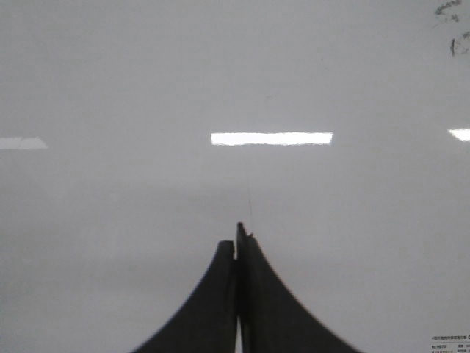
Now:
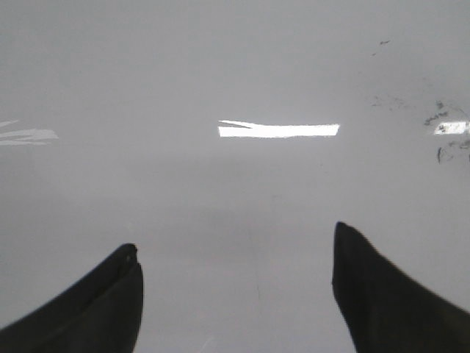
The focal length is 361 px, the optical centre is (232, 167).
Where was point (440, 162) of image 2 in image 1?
[454, 56]
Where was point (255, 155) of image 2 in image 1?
[246, 48]
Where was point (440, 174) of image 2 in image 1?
[455, 68]
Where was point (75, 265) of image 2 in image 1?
[37, 180]
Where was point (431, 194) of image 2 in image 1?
[445, 91]
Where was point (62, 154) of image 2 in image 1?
[24, 50]
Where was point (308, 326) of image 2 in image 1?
[307, 245]
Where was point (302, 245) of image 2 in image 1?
[300, 151]
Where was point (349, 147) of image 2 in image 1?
[352, 38]
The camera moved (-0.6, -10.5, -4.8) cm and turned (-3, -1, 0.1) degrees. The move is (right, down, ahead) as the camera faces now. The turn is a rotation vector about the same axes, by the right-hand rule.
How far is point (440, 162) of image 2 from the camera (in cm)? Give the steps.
In image 1: (454, 56)
Lens distortion: small
Without the rotation = (454, 56) rotated by (3, 1, -0.1) degrees = (467, 33)
Disparity in y = 33 - 162 = -129 px
Pixels from centre = 33 - 167 = -134 px
Depth = (focal length × move down - pixels from centre × move ahead) / disparity = (361 × (-10.5) - (-134) × (-4.8)) / (-129) = (-3790.5 - 643.2) / (-129) = -4433.7 / (-129) = 34.4 cm
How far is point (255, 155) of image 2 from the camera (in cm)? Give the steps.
In image 1: (246, 48)
Lens distortion: small
Without the rotation = (246, 48) rotated by (3, 1, -0.1) degrees = (252, 27)
Disparity in y = 27 - 155 = -128 px
Pixels from centre = 27 - 167 = -140 px
Depth = (focal length × move down - pixels from centre × move ahead) / disparity = (361 × (-10.5) - (-140) × (-4.8)) / (-128) = (-3790.5 - 672) / (-128) = -4462.5 / (-128) = 34.9 cm
